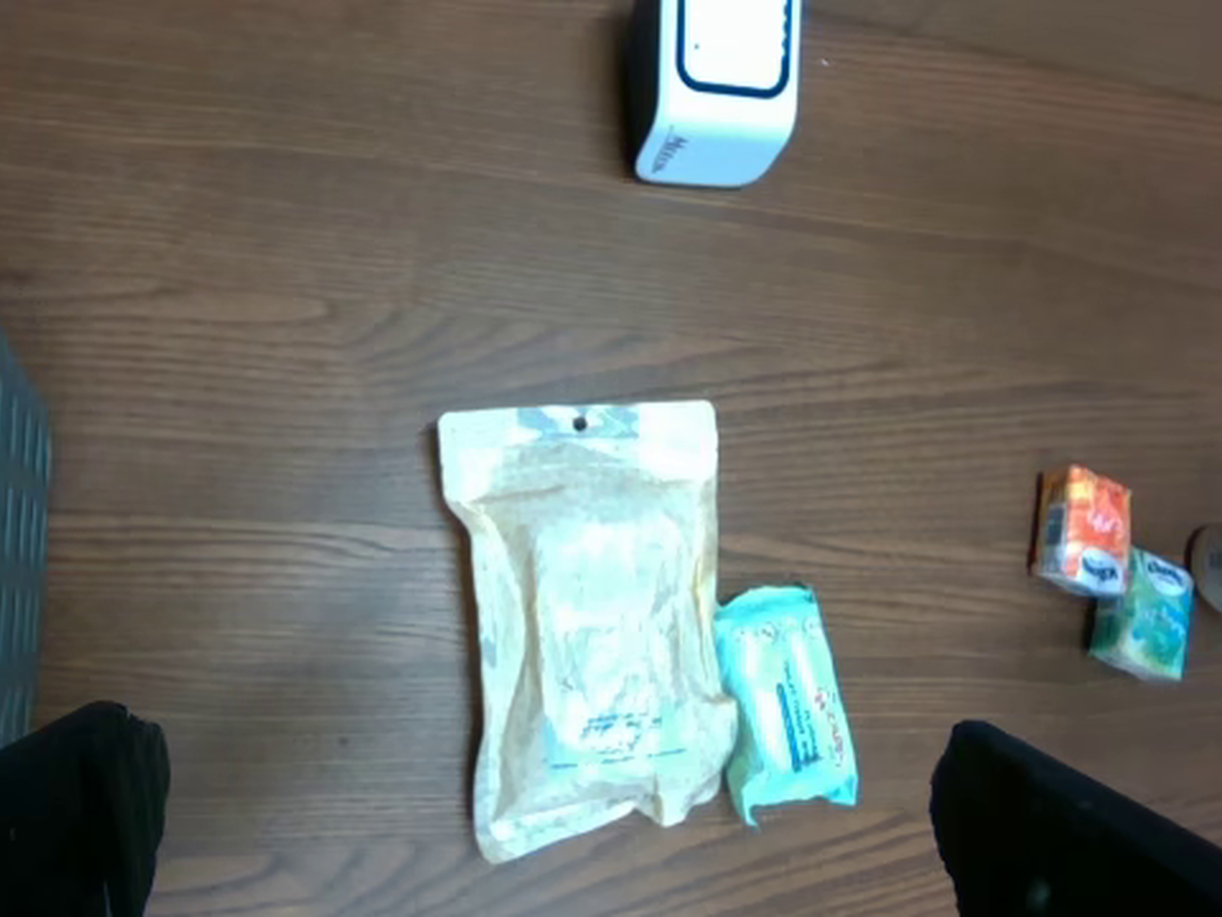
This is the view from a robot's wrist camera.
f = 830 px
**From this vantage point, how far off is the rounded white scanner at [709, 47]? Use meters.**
It's 0.467 m away.

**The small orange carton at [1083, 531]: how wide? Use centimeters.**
Around 5.9 cm, I'd say.

